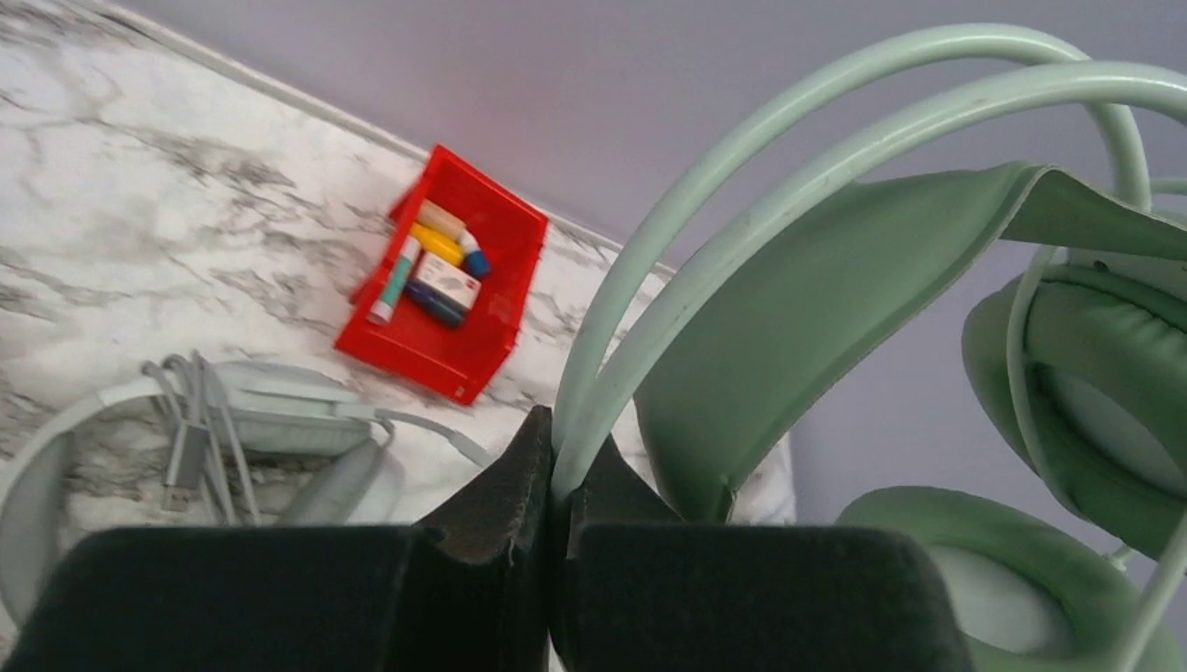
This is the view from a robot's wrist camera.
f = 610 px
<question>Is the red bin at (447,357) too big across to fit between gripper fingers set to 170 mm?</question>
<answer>no</answer>
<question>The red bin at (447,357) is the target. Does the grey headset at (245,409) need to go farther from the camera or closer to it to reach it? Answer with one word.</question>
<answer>farther</answer>
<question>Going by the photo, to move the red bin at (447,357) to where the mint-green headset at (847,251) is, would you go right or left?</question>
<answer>right</answer>
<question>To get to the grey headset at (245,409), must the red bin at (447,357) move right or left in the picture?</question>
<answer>left</answer>
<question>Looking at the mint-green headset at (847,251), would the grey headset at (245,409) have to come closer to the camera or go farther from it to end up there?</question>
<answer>closer</answer>
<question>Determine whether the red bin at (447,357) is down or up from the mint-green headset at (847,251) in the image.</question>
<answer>down</answer>
